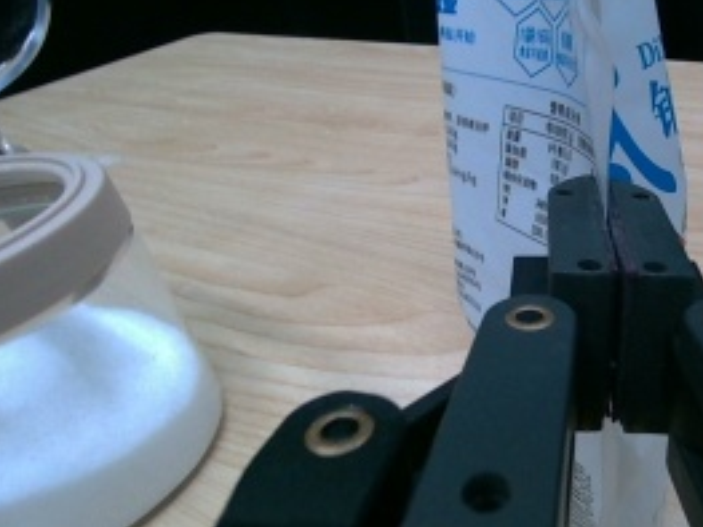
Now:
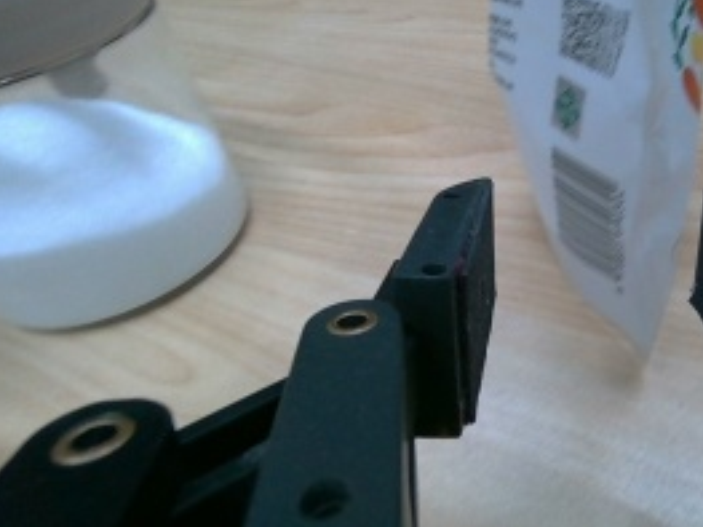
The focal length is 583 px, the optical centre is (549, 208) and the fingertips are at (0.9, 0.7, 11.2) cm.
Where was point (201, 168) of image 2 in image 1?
[171, 387]
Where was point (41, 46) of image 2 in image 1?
[26, 305]
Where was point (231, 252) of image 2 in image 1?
[195, 477]
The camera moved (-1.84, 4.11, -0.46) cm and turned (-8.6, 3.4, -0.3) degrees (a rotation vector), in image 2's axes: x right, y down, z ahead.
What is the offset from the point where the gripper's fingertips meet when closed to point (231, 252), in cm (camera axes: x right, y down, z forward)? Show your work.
Match in image 1: (195, 477)
Lens distortion: small
With the camera's turn undone = (195, 477) rotated by (8.6, -3.4, 0.3) degrees = (166, 383)
Shift in y = 383 - 252 = 131 px
Pixels from centre = 383 - 208 = 175 px
Depth = (focal length * move down - pixels from centre * move ahead) / shift = (583 * 4.11 - 175 * (-0.46)) / 131 = (2396.13 - (-80.5)) / 131 = 2476.63 / 131 = 18.9 cm
Right of the camera = (x - centre x) * depth / focal length = (231 - 549) * 18.9 / 583 = -10.3 cm
Down from the camera = (y - centre y) * depth / focal length = (252 - 208) * 18.9 / 583 = 1.4 cm
Offset = (right, down, depth) - fingertips = (-10.3, 1.4, 18.9) - (0.9, 0.7, 11.2) = (-11.2, 0.7, 7.7) cm
Is that point where the fingertips would close? no
